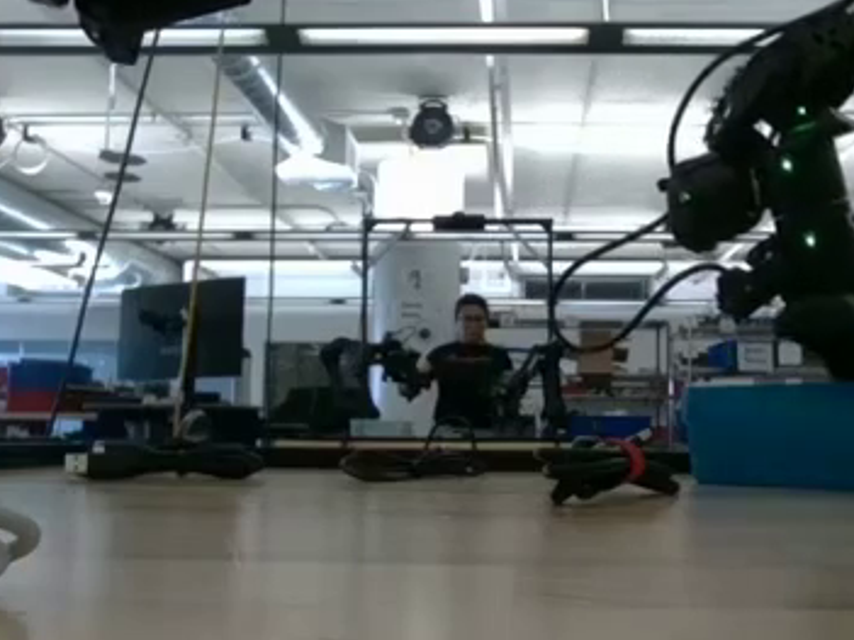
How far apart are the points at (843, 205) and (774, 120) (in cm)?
8.7
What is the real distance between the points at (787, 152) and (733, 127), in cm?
4.6
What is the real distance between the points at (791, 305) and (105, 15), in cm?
45.1
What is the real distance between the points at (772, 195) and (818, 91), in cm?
8.3
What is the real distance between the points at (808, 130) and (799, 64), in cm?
4.9
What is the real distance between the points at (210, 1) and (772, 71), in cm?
38.9
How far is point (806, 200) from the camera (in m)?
0.583
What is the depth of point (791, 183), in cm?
58.5
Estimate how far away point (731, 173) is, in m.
0.614
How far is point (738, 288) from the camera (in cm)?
60.9
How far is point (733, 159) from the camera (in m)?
0.620
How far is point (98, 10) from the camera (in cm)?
41.7
